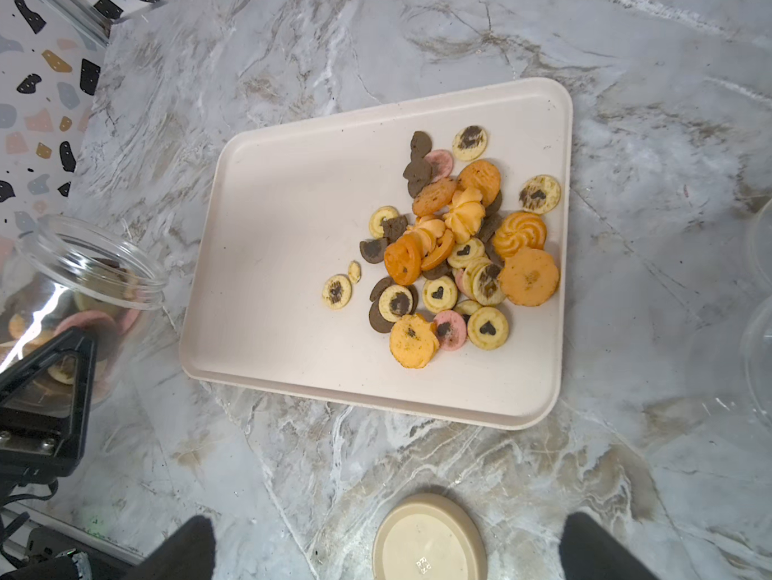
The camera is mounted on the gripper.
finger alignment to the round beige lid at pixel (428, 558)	2.6 cm right, 17.2 cm down
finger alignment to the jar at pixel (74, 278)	18.8 cm left, 0.9 cm up
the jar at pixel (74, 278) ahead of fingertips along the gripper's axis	14.4 cm
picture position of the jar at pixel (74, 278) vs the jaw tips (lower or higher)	higher
